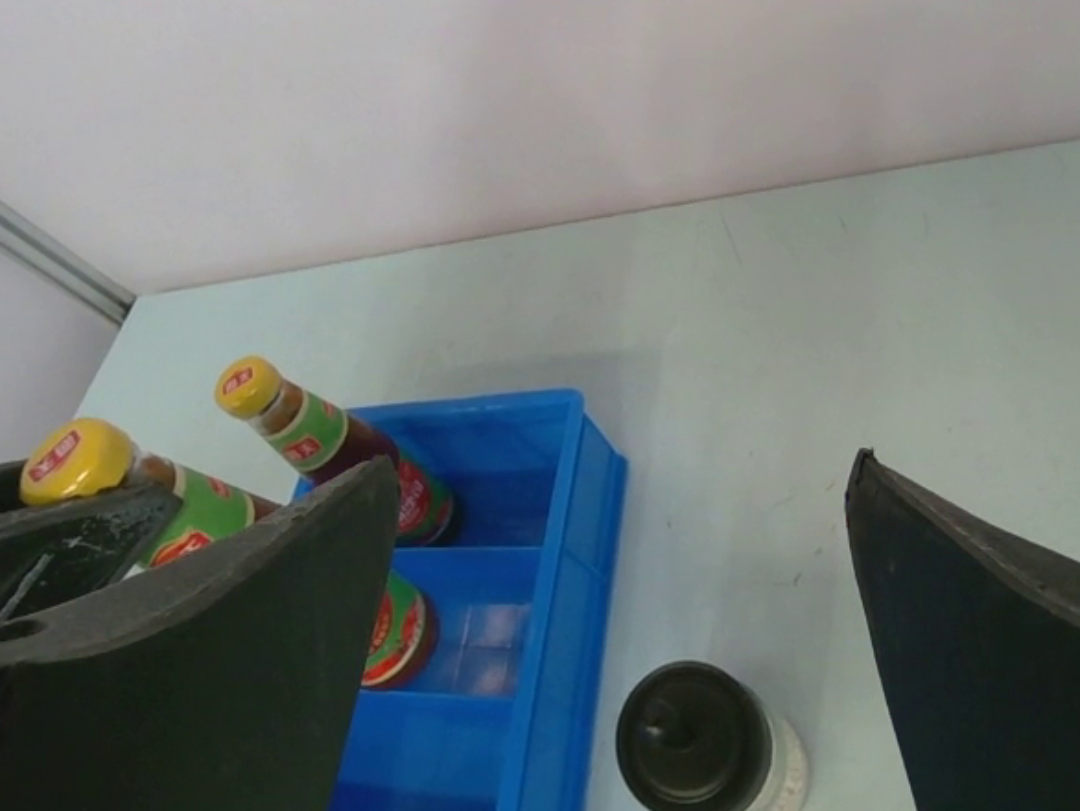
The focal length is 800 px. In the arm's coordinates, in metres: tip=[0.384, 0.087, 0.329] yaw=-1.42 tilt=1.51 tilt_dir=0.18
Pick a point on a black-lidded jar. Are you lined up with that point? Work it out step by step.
Black-lidded jar: at (710, 756)
Spot straight below the gripper: (857, 763)
Error right in the picture ~ -0.044 m
Error up in the picture ~ -0.012 m
Picture right, in the arm's axes = (cos(yaw), sin(yaw)) = (cos(-1.42), sin(-1.42)) = (0.150, -0.989)
Picture up, in the arm's axes = (-sin(yaw), cos(yaw)) = (0.989, 0.150)
Move = error right * picture right + error up * picture up = -0.044 * (0.150, -0.989) + (-0.012) * (0.989, 0.150) = (-0.018, 0.042) m
Target = tip + move = (0.384, 0.087) + (-0.018, 0.042) = (0.366, 0.129) m
Length of the move = sqrt((-0.018)**2 + 0.042**2) = 0.046 m
Lined up (within 0.02 m)? 0.046 >= 0.02, so no
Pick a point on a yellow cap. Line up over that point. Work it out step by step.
Yellow cap: at (82, 461)
Spot straight below the gripper: (857, 763)
Error right in the picture ~ -0.188 m
Error up in the picture ~ 0.051 m
Picture right, in the arm's axes = (cos(yaw), sin(yaw)) = (cos(-1.42), sin(-1.42)) = (0.150, -0.989)
Picture up, in the arm's axes = (-sin(yaw), cos(yaw)) = (0.989, 0.150)
Move = error right * picture right + error up * picture up = -0.188 * (0.150, -0.989) + 0.051 * (0.989, 0.150) = (0.022, 0.194) m
Target = tip + move = (0.384, 0.087) + (0.022, 0.194) = (0.406, 0.281) m
Length of the move = sqrt(0.022**2 + 0.194**2) = 0.195 m
Lined up before moving (within 0.02 m)? 0.195 >= 0.02, so no
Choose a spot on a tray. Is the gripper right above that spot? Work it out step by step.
Tray: at (467, 747)
Spot straight below the gripper: (857, 763)
Error right in the picture ~ -0.220 m
Error up in the picture ~ 0.020 m
Picture right, in the arm's axes = (cos(yaw), sin(yaw)) = (cos(-1.42), sin(-1.42)) = (0.150, -0.989)
Picture up, in the arm's axes = (-sin(yaw), cos(yaw)) = (0.989, 0.150)
Move = error right * picture right + error up * picture up = -0.220 * (0.150, -0.989) + 0.020 * (0.989, 0.150) = (-0.013, 0.221) m
Target = tip + move = (0.384, 0.087) + (-0.013, 0.221) = (0.371, 0.308) m
Length of the move = sqrt((-0.013)**2 + 0.221**2) = 0.221 m
Lined up (within 0.02 m)? 0.221 >= 0.02, so no
